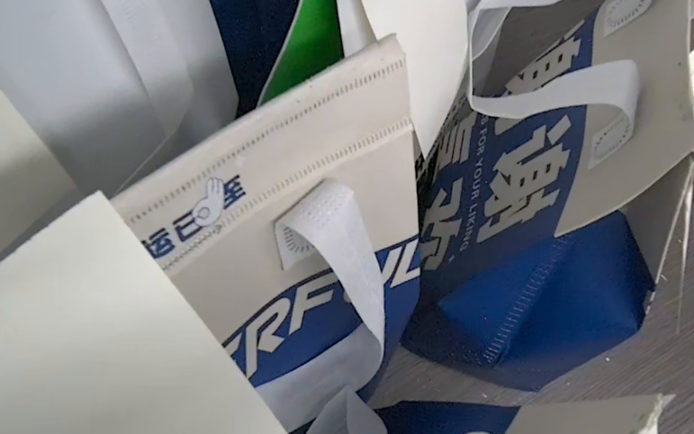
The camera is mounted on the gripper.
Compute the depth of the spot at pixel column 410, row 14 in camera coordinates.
Approx. 295 mm
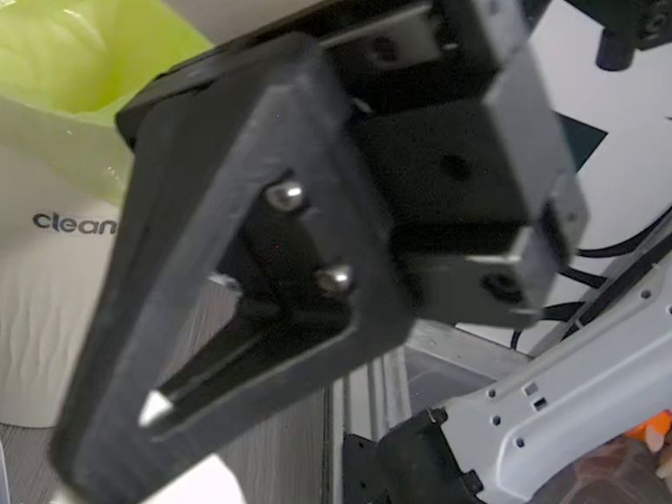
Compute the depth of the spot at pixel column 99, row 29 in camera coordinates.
Approx. 478 mm
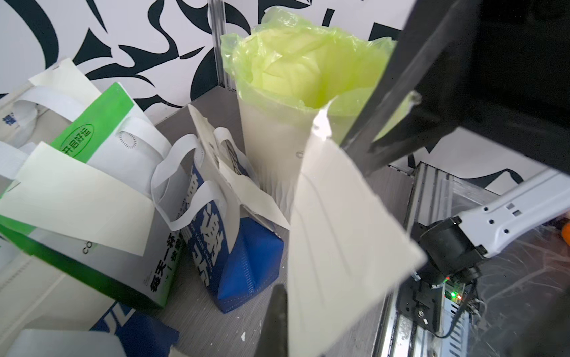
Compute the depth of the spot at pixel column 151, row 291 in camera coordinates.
Approx. 336 mm
